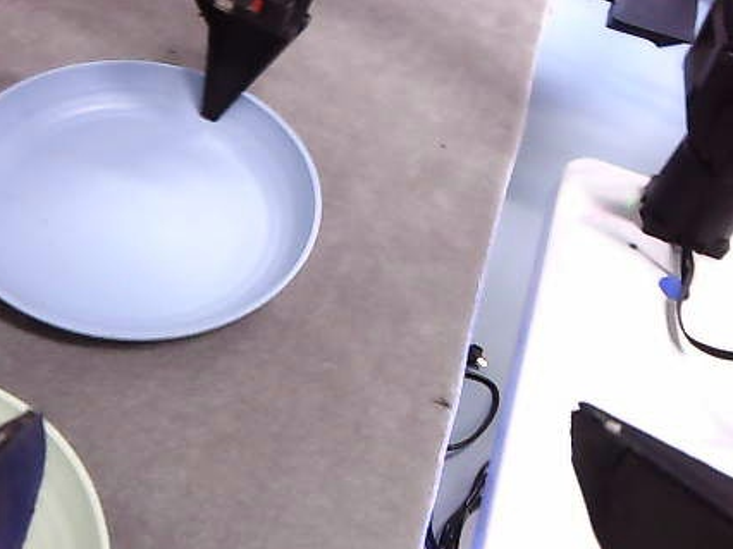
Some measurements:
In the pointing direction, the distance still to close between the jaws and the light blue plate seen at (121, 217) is thirty-one centimetres.
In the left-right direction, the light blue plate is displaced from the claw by eleven centimetres to the left.
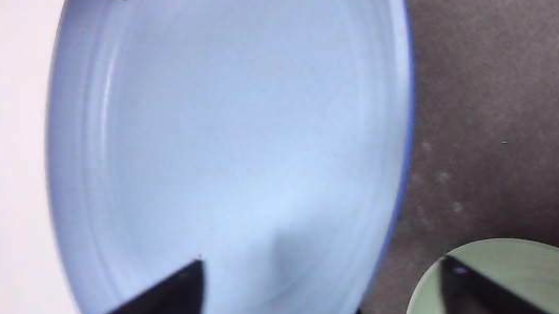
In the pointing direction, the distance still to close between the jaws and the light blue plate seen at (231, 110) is six centimetres.
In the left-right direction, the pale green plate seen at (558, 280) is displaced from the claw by thirteen centimetres to the right.
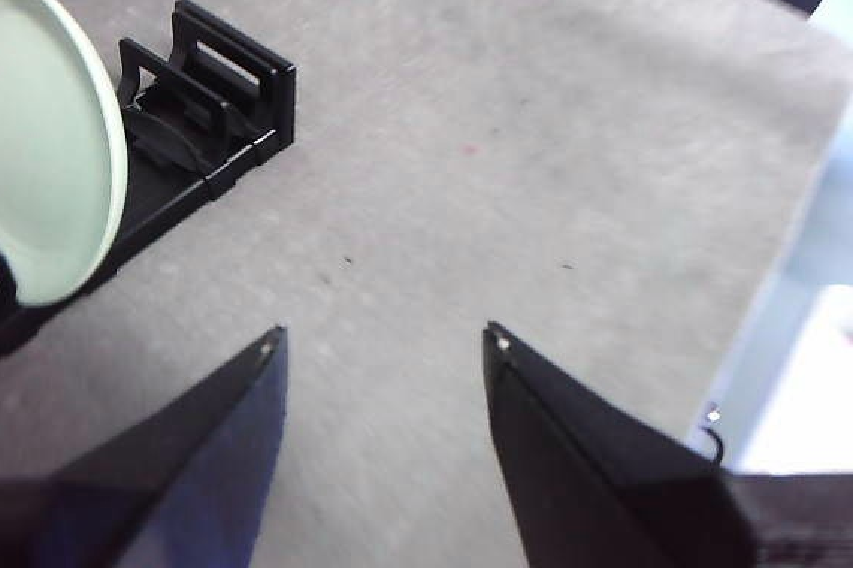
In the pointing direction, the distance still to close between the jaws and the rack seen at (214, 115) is thirty-six centimetres.
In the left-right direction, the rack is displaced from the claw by twelve centimetres to the left.
